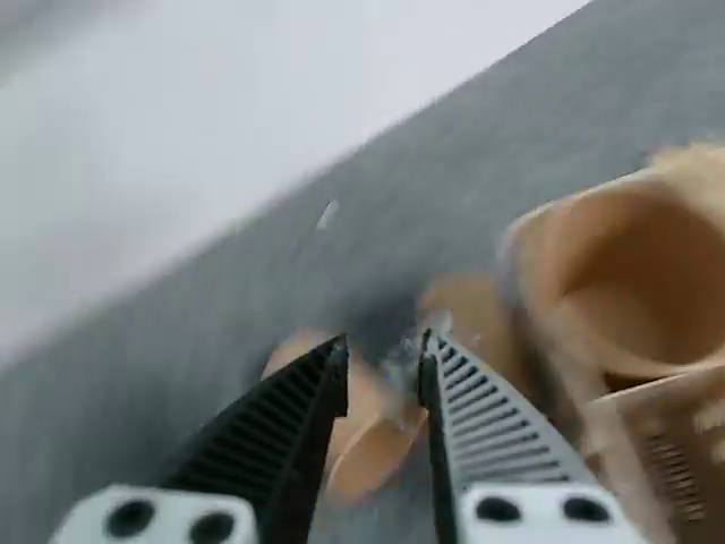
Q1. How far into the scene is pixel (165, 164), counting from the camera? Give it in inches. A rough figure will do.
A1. 15 in

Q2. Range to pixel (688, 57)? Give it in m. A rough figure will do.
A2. 0.38 m

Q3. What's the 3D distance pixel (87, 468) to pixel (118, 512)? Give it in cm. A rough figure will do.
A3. 37 cm

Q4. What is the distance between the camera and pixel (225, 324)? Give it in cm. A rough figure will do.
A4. 41 cm

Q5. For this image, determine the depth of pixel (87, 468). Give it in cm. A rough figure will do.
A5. 39 cm

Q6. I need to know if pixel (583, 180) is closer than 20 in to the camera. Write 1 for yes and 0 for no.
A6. 1

